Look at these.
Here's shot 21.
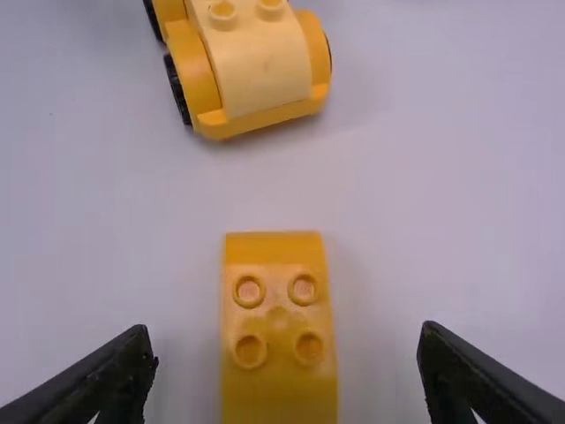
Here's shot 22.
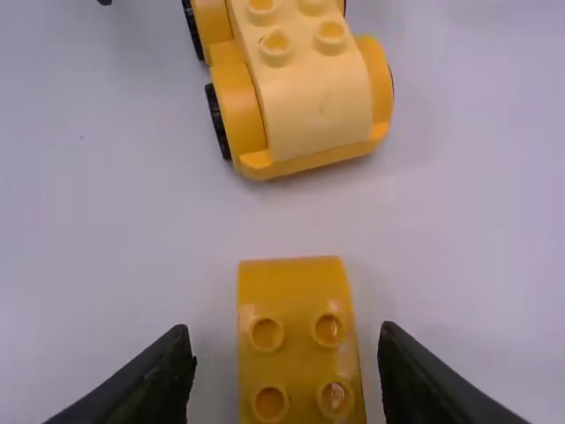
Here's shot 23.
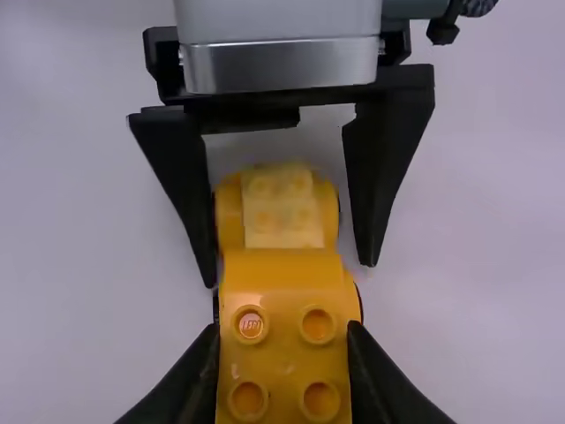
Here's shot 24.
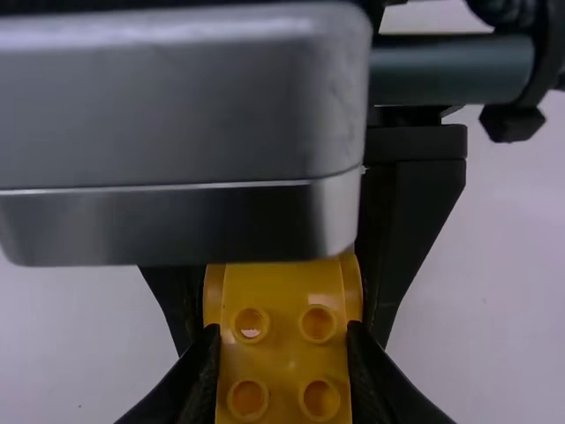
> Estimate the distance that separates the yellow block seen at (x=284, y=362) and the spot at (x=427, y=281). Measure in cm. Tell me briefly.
I'd say 9.0 centimetres.
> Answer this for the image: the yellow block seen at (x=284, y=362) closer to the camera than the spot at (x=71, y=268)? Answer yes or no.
Yes.
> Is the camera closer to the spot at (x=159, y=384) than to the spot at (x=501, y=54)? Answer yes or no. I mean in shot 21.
Yes.
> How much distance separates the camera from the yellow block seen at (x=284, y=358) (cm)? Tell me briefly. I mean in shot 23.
Close to 8.0 centimetres.
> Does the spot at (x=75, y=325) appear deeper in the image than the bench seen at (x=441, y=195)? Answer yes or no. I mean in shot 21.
No.
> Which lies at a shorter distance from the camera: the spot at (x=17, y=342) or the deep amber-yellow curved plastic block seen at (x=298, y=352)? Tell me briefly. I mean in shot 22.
Looks like the deep amber-yellow curved plastic block seen at (x=298, y=352).
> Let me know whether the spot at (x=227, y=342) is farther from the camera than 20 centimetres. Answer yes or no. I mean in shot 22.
No.
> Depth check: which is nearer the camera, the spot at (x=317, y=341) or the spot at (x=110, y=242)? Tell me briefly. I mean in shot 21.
It's the spot at (x=317, y=341).
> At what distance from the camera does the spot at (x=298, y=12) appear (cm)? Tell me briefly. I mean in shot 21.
The depth is 12.4 centimetres.
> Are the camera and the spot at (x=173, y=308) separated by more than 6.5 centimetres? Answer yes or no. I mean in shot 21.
Yes.
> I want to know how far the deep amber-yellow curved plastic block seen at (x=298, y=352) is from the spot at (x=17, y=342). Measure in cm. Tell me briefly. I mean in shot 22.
~9.1 centimetres
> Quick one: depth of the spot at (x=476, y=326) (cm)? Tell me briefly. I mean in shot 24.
That's 14.2 centimetres.
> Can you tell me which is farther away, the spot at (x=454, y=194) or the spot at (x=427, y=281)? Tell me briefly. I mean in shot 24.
The spot at (x=427, y=281), it's more distant.
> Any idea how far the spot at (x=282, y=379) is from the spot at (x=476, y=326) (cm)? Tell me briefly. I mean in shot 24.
Looks like 9.9 centimetres.
